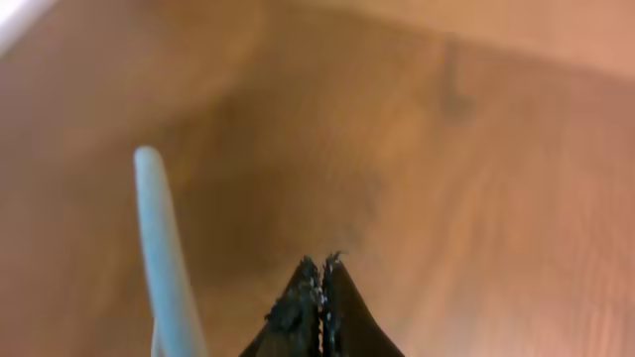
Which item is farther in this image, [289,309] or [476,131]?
[476,131]

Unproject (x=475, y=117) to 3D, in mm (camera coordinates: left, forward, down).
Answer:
(-149, 295, -55)

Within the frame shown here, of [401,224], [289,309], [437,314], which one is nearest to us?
[289,309]

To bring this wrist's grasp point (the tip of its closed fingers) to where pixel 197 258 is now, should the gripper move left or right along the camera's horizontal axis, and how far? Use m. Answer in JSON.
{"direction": "left", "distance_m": 0.100}

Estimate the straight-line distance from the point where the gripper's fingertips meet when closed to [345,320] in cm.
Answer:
3.1

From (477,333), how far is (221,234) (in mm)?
214

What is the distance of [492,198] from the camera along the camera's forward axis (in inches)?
10.44

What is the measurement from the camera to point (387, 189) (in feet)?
0.915

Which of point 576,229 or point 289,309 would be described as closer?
point 289,309

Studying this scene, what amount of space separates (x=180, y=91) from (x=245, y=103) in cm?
7.8

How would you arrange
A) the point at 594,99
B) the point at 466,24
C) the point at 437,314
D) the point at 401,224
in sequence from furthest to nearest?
the point at 466,24 > the point at 594,99 > the point at 401,224 > the point at 437,314

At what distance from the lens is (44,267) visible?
28.6cm

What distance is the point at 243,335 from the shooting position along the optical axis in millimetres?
247

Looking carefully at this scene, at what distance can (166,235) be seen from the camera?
0.935 feet

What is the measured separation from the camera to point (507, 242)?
25.1 centimetres

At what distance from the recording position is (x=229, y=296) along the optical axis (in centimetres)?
26.0

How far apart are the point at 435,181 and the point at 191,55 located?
29.6 cm

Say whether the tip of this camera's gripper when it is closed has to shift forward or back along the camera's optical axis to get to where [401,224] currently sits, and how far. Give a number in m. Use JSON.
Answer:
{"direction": "forward", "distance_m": 0.172}

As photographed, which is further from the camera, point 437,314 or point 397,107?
point 397,107

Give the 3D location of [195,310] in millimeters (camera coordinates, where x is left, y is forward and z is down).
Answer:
(95, 258, 108)

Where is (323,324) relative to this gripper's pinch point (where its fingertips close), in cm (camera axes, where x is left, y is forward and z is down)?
(-0.2, -2.9, -0.5)

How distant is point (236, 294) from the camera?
0.259m

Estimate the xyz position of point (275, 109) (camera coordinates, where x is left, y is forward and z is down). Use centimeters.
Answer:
(3.9, 32.4, -6.8)

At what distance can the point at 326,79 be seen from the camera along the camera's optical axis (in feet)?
1.085

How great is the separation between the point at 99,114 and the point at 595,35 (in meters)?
0.504

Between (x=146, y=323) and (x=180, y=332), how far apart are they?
0.031m

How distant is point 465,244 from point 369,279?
81 millimetres
